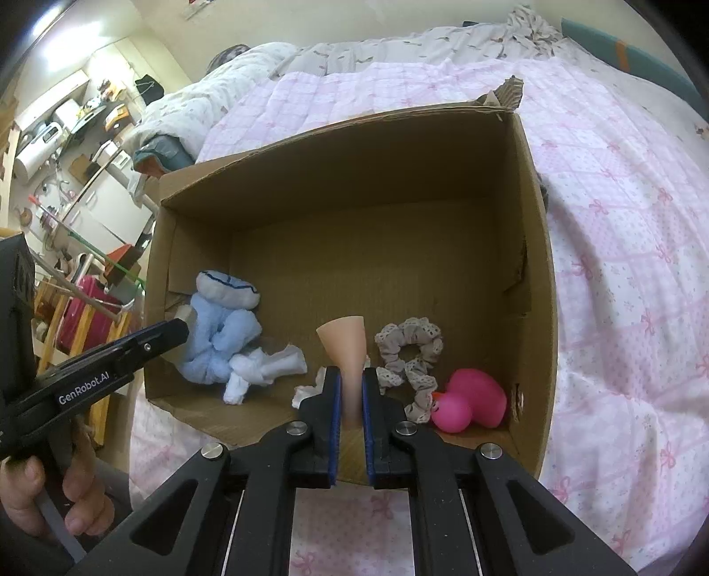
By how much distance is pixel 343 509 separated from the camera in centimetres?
16.8

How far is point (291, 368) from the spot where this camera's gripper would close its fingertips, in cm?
10.7

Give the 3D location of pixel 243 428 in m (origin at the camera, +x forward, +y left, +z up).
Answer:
(0.160, 0.074, -0.082)

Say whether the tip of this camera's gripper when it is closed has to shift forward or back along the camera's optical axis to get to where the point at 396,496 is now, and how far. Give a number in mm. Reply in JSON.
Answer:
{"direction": "forward", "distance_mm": 30}

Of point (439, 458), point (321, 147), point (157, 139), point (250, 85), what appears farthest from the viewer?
point (250, 85)

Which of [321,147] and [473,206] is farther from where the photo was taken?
[473,206]

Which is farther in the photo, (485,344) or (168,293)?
(168,293)

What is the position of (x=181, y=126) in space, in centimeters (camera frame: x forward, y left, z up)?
(39.6, 36.4, 38.4)

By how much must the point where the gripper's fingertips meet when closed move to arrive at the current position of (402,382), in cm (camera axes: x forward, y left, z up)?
(6.2, -3.5, -1.8)

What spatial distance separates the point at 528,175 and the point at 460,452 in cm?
11.6

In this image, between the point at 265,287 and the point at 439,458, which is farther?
the point at 265,287

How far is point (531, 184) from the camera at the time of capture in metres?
0.09

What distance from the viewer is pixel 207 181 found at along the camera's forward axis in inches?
6.73

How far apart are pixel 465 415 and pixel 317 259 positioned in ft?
0.57

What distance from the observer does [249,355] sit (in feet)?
0.73

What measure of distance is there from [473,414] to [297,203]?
211 millimetres

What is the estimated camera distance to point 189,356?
196mm

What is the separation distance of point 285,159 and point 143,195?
37.51 inches

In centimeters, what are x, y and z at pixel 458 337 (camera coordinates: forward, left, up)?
(18.9, -7.8, -2.2)

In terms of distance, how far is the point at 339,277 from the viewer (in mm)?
230

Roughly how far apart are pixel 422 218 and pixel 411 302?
0.07m

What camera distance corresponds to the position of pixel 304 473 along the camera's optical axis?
0.214 feet

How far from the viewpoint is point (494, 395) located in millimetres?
147

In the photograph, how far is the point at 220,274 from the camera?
231mm

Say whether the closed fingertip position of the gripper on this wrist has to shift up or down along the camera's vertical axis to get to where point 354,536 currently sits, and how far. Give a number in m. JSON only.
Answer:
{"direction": "down", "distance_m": 0.139}

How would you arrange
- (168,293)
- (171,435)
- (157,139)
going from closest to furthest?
1. (168,293)
2. (171,435)
3. (157,139)

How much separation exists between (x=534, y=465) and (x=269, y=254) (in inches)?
10.63
